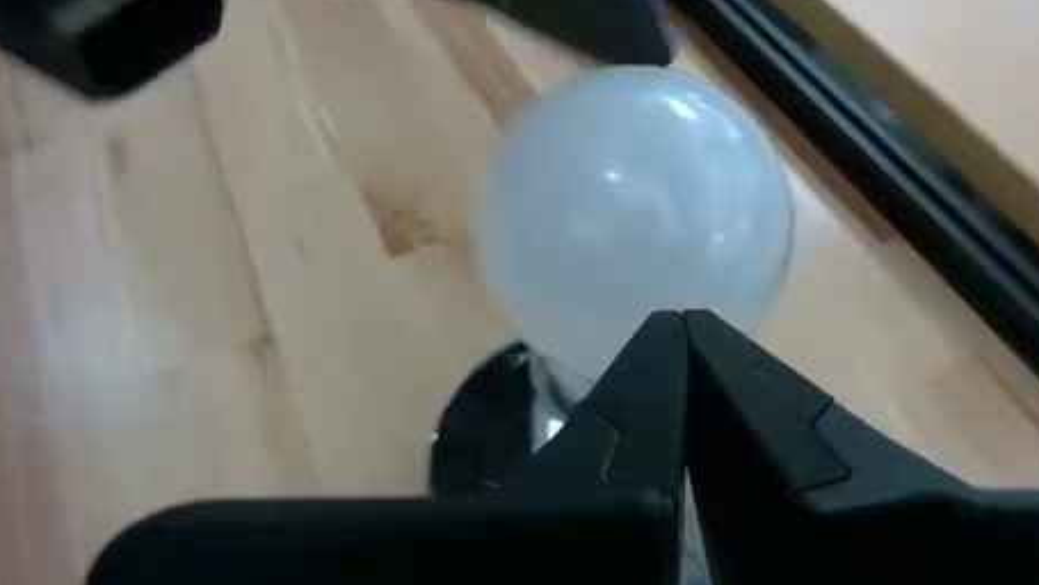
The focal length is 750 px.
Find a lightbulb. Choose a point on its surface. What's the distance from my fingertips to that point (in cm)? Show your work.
Where the fingertips would meet: at (705, 349), depth ≈ 10.9 cm
Lightbulb: at (635, 227), depth ≈ 12.6 cm
Forward = object depth - fingertip depth = 12.6 - 10.9 = 1.7 cm
Right of the fingertips ≈ -1.0 cm
Down from the fingertips ≈ -1.8 cm
Distance = √(forward² + right² + down²) = √(1.7² + (-1.0)² + (-1.8)²) = 2.7 cm
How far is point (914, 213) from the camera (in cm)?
30.8
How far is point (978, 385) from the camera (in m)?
0.271
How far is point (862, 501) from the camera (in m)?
0.058
